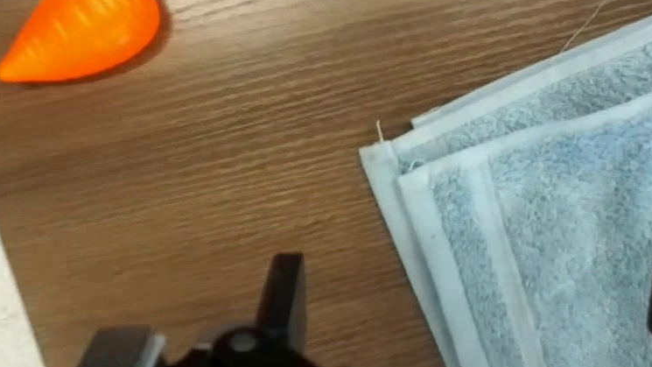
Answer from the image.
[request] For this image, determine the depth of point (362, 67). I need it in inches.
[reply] ~11.2 in
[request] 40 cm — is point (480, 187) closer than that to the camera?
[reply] yes
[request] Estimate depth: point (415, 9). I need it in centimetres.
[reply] ~28.0 cm
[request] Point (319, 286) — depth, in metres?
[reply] ~0.298 m
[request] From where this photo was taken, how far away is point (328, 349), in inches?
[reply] ~11.9 in
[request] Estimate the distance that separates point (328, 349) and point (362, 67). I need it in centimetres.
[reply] ~13.1 cm
